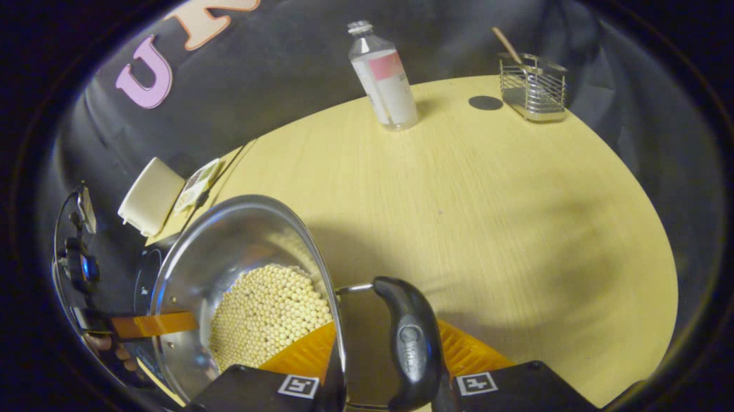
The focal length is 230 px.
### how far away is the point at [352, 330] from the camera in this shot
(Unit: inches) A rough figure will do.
6

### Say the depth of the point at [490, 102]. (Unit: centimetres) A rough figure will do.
29

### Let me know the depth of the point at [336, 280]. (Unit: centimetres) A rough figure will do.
20

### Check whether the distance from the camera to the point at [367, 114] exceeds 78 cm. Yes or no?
No

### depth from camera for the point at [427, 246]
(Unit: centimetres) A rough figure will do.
19

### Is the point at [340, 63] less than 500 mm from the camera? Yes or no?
Yes

